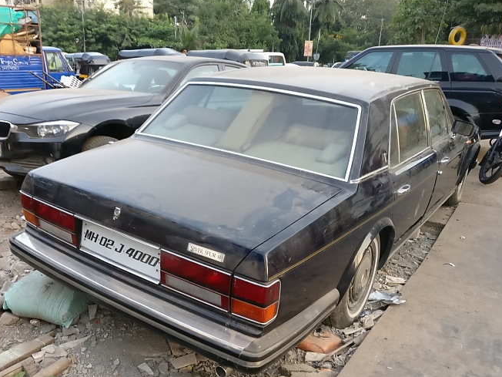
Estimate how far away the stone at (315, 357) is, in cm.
295.4
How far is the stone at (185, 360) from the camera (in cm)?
272.6
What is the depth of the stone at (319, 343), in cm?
303.7
